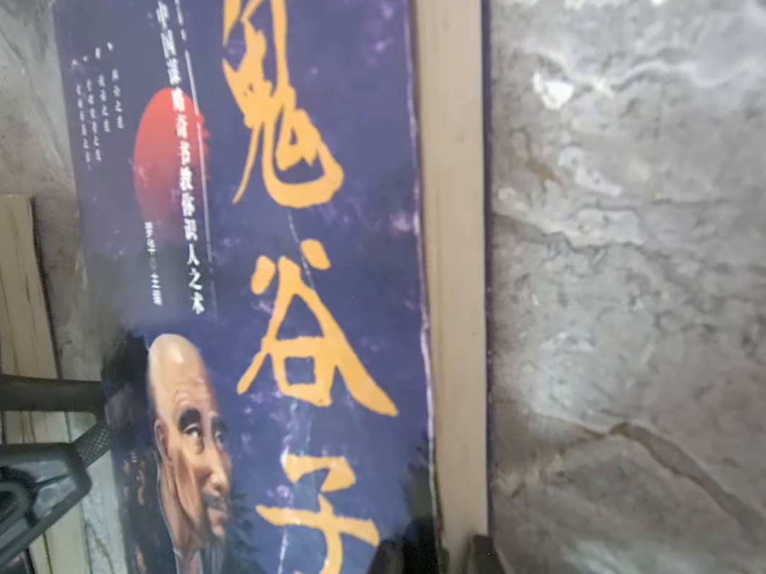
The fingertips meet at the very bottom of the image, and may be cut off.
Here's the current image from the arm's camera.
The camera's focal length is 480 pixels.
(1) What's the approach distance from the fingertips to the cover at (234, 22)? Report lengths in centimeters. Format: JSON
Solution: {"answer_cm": 6.0}
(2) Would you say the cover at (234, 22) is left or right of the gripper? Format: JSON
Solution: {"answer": "left"}
